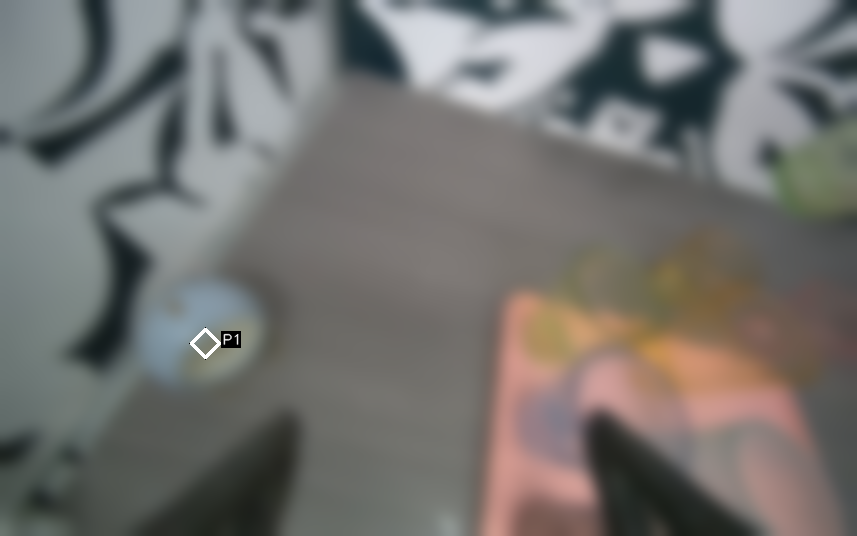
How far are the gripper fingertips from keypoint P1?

24.9 cm

